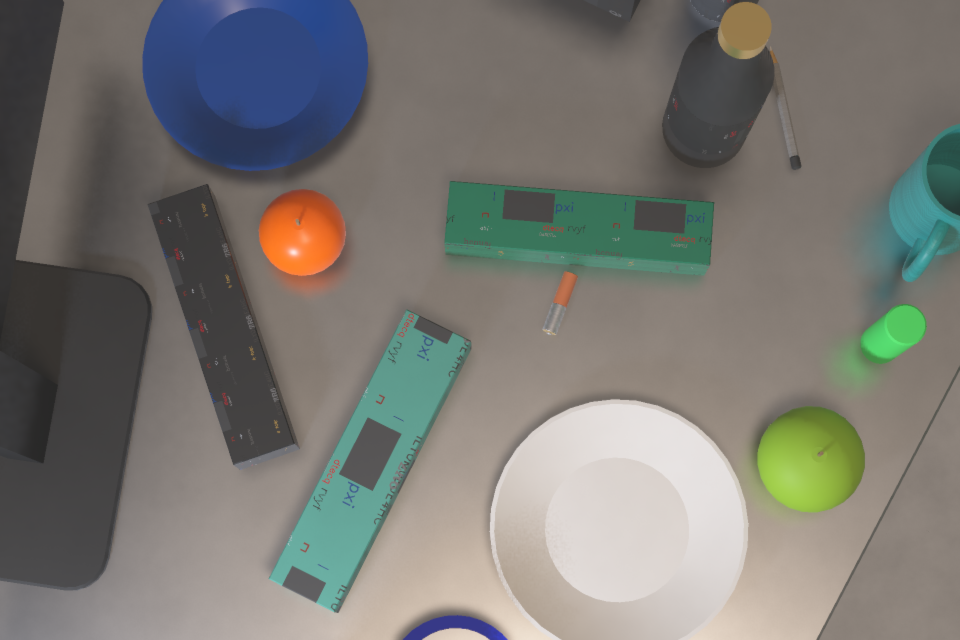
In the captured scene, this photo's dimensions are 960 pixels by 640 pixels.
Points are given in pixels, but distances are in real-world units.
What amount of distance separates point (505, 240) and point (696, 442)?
18.9 centimetres

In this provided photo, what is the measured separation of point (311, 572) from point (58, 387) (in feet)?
0.727

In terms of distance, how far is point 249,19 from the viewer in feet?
4.597

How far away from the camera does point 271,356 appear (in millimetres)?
1366

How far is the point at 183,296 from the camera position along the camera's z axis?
4.376 feet

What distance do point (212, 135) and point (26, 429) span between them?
0.812 feet

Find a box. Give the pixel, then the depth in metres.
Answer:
[371,461], 1.315 metres

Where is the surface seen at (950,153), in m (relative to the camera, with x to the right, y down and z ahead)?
(0.323, -0.114, 1.350)

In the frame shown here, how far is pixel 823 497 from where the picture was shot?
129.3cm

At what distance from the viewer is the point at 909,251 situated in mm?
1375

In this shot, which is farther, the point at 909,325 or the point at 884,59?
the point at 884,59

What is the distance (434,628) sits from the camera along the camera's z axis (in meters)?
1.311

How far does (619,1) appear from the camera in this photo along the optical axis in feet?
4.500

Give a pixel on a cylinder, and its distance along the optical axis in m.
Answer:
(893,333), 1.278 m

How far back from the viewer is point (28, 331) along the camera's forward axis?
1.360 meters

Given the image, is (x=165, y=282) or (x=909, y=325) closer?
(x=909, y=325)

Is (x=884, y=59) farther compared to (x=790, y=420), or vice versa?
(x=884, y=59)

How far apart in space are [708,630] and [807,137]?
0.353m

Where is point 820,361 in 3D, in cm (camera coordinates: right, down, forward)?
(23.6, 2.9, 136.3)
